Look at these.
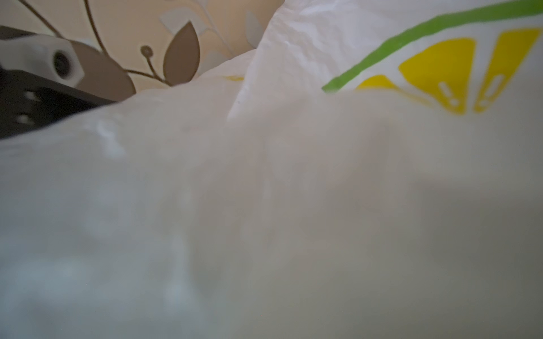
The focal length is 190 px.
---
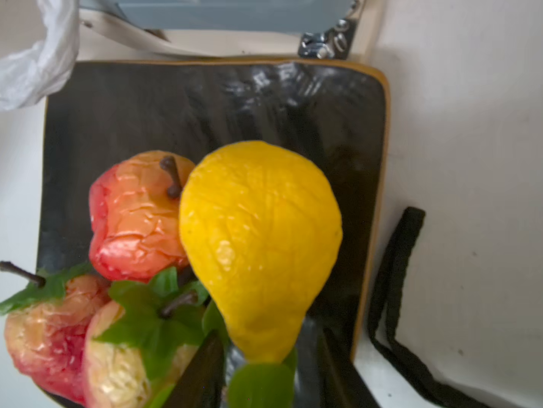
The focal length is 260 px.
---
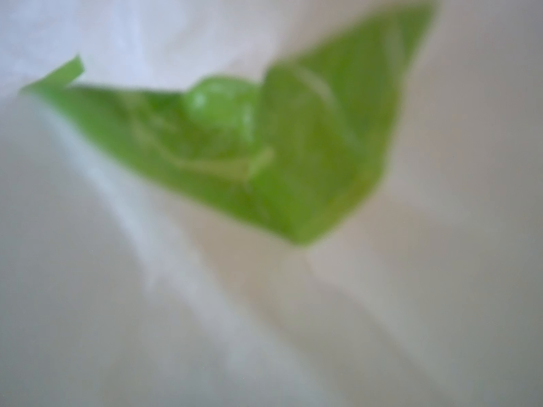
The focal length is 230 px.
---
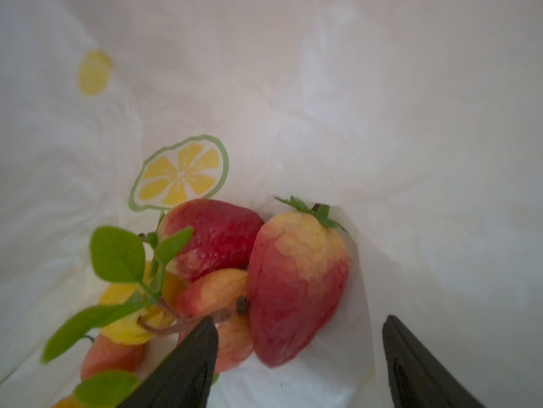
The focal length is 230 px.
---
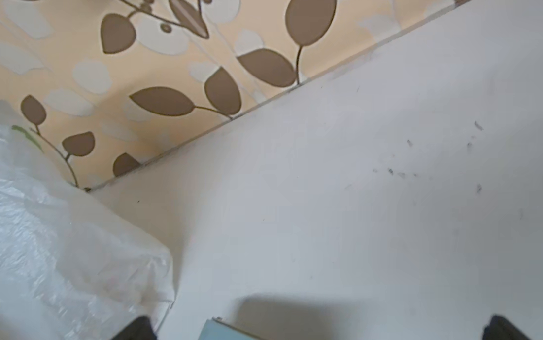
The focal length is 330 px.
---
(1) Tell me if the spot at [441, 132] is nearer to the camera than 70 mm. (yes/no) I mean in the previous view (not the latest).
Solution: no
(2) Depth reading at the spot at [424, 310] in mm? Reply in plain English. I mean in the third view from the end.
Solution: I'd say 105 mm.
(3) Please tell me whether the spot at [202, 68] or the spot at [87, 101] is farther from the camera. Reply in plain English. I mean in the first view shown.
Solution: The spot at [202, 68] is deeper.
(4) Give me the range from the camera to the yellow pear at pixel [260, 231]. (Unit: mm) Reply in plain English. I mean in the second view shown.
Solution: Estimated at 68 mm.
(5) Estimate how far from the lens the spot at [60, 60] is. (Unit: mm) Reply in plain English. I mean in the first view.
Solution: Close to 163 mm.
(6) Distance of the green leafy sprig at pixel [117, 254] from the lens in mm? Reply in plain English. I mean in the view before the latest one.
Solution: 120 mm from the camera.
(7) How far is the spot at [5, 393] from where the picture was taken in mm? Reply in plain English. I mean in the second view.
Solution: Around 234 mm.
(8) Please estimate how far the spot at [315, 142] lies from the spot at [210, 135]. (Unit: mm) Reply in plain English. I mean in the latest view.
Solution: 267 mm or so.
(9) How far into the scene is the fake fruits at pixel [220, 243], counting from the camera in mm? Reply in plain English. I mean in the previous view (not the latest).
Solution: It's 145 mm away.
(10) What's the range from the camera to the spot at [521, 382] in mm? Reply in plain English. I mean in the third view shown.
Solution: I'd estimate 92 mm.
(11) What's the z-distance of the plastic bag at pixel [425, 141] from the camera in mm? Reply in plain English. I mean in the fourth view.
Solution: Approximately 137 mm.
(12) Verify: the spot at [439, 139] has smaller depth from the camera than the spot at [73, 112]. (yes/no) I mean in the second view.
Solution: yes
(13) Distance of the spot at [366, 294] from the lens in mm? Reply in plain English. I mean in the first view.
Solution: Somewhere near 63 mm.
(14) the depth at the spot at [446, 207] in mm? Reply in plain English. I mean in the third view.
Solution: Close to 116 mm.
